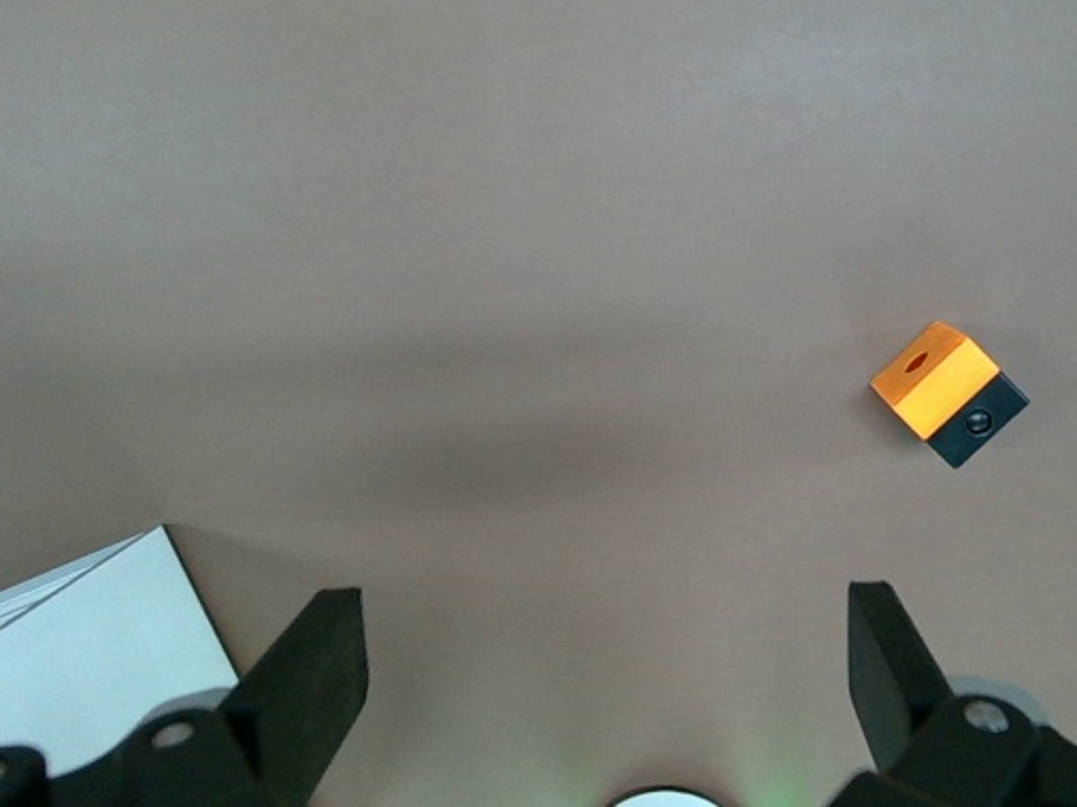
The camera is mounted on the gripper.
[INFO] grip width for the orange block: 7 cm.
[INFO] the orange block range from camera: 56 cm.
